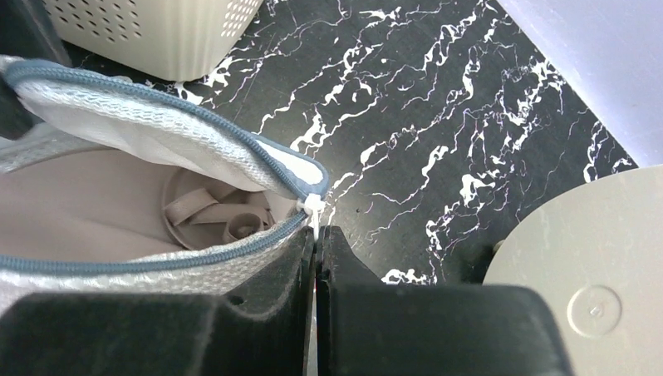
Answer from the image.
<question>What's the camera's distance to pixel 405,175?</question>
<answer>14.8 in</answer>
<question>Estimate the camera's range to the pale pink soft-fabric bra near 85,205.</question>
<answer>9.4 in</answer>
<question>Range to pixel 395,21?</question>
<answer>17.2 in</answer>
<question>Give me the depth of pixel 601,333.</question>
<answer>9.0 in</answer>
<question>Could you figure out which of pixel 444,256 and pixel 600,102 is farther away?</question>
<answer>Pixel 600,102</answer>
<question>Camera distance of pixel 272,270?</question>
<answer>3.7 in</answer>
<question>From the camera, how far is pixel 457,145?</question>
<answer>16.3 in</answer>
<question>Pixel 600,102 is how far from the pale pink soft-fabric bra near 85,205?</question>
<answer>26.2 in</answer>
